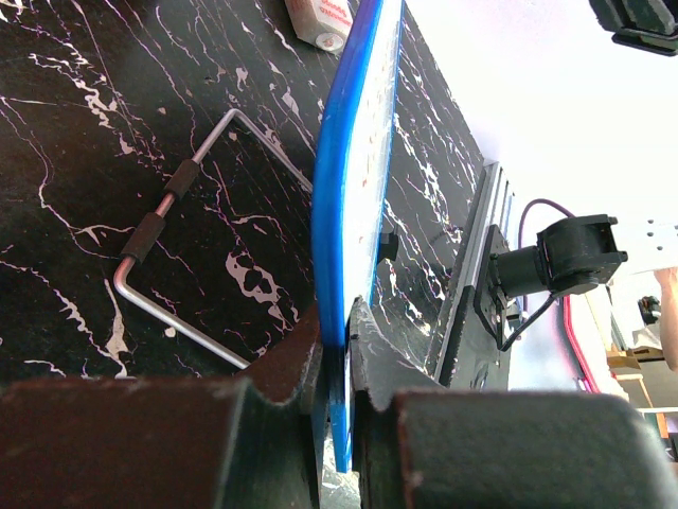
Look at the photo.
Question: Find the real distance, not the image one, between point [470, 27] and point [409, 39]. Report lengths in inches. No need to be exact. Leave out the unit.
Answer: 6

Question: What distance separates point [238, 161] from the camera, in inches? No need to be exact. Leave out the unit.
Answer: 11

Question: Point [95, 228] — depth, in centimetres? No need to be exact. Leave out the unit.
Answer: 19

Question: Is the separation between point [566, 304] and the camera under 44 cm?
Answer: no

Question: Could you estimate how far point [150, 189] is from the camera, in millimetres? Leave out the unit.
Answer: 214

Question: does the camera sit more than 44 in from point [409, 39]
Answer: no

